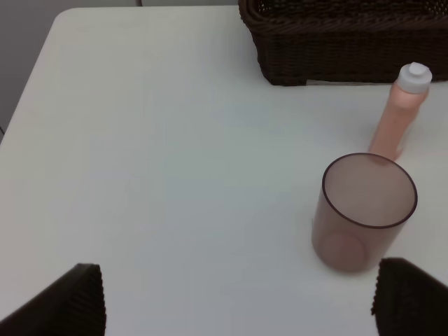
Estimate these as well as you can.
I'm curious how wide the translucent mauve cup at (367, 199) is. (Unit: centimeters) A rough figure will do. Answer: 7 centimeters
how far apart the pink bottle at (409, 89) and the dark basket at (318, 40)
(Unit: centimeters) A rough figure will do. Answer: 13 centimeters
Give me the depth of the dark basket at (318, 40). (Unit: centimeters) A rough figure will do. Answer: 48 centimeters
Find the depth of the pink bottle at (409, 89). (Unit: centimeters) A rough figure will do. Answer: 38 centimeters
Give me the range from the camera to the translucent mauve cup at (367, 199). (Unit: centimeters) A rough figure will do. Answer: 38 centimeters
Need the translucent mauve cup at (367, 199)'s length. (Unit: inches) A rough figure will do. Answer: 4 inches
